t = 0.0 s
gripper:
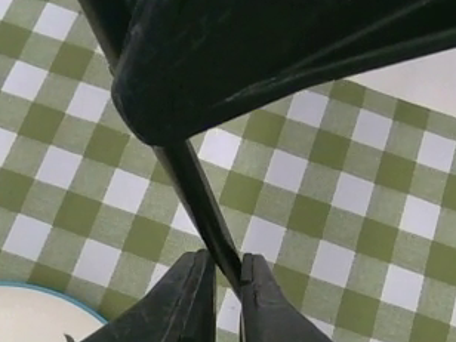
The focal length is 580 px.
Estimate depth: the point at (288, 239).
It's about 377 millimeters away.
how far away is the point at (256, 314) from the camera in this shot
97 millimeters, roughly.
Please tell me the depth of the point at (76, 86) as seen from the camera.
Depth: 406 millimeters.
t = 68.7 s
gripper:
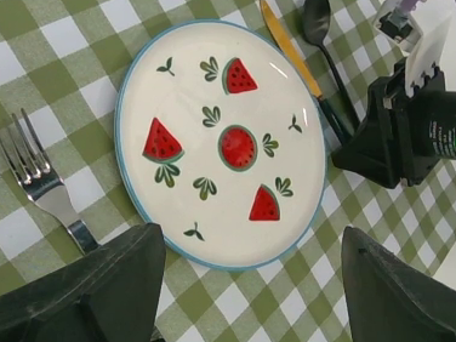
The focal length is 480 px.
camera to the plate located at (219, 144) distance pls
It's 396 millimeters away.
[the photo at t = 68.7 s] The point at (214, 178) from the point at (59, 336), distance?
311 millimeters or so.
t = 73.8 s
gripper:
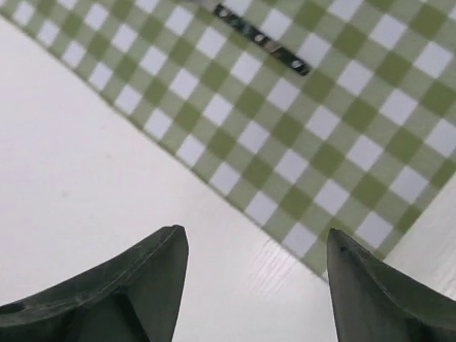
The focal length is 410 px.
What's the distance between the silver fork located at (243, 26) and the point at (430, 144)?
roughly 210 millimeters
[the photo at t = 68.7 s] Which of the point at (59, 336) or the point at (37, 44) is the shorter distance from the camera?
The point at (59, 336), I think.
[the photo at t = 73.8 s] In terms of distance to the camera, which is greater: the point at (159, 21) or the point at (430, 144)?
The farther one is the point at (159, 21).
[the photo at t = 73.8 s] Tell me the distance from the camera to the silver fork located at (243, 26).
Its depth is about 401 millimeters.
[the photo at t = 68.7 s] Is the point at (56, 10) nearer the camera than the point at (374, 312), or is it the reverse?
The closer one is the point at (374, 312).
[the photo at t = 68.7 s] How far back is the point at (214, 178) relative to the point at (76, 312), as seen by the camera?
303 millimeters farther.
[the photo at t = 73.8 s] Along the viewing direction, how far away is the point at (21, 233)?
500 millimeters or so.
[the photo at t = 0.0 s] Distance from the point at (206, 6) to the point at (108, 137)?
Around 323 millimeters, point to point.
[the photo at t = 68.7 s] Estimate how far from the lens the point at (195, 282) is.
Approximately 373 millimeters.
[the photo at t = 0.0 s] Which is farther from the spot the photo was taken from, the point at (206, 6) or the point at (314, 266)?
It's the point at (314, 266).
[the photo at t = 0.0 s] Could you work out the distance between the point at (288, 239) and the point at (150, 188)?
Around 96 millimeters, point to point.
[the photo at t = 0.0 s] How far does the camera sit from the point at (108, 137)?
I'd say 395 millimeters.
